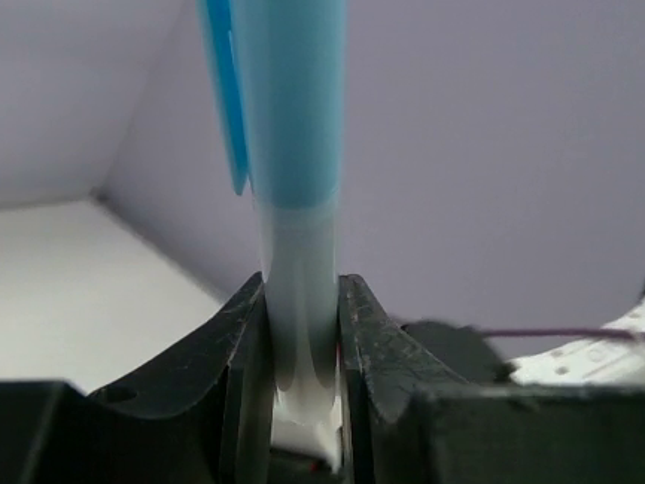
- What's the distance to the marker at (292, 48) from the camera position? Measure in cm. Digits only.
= 7.2
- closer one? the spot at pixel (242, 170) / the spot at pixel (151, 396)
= spot at pixel (151, 396)
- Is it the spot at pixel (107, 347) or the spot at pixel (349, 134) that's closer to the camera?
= spot at pixel (107, 347)
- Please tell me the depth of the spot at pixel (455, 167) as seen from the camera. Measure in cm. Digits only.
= 81.9
